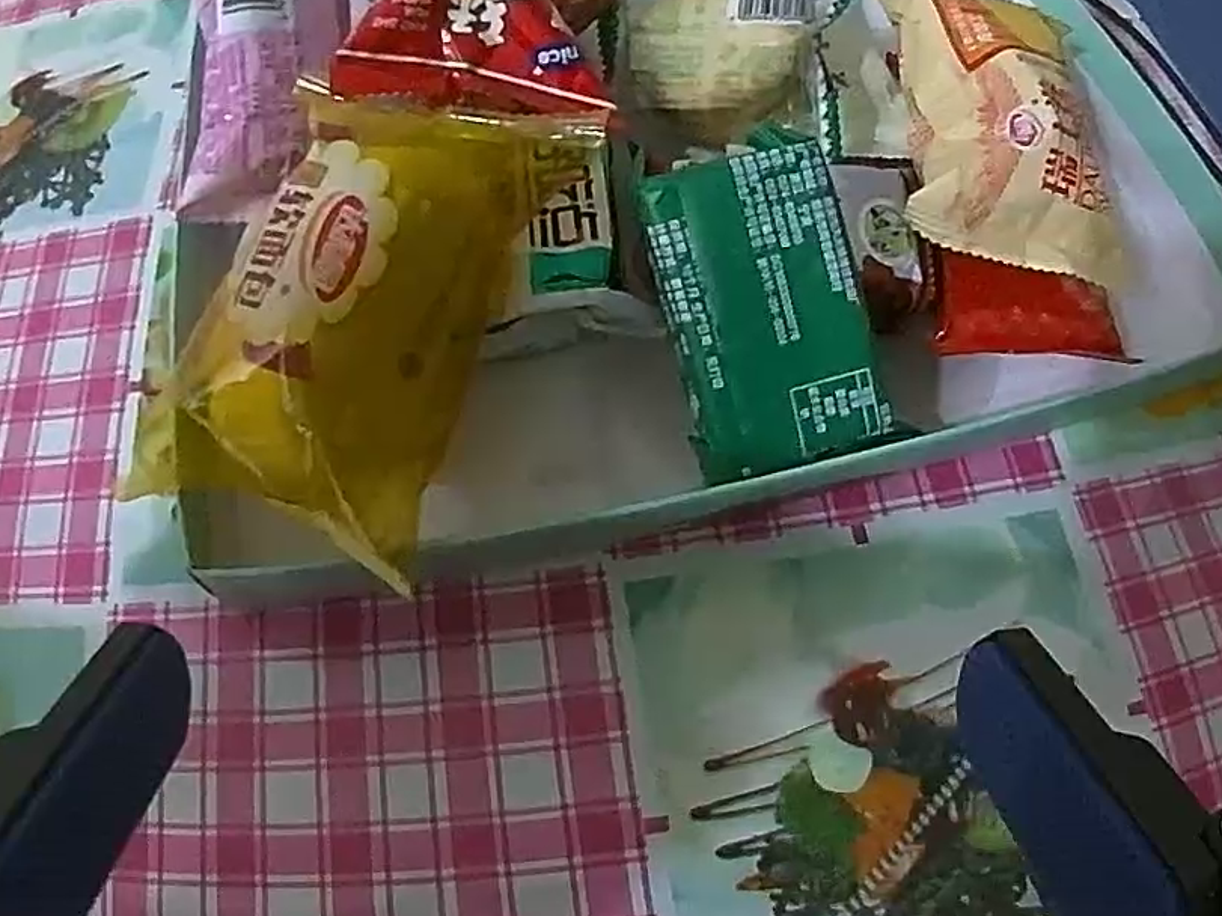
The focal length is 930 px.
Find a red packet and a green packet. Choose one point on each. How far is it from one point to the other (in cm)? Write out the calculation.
Red packet: pixel (475, 42), depth ~ 22.1 cm
Green packet: pixel (769, 321), depth ~ 19.6 cm
Difference across the image ~ 9.7 cm
Depth difference = 22.1 - 19.6 = 2.5 cm
Total distance = sqrt(difference across the image**2 + depth difference**2) = sqrt(9.7**2 + 2.5**2) = 10.0 cm
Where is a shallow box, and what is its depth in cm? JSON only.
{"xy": [1001, 384], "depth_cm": 23.2}
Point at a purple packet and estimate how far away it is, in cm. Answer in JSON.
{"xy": [249, 50], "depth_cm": 22.2}
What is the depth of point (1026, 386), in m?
0.23
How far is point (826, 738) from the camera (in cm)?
18.7
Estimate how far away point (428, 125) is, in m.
0.20
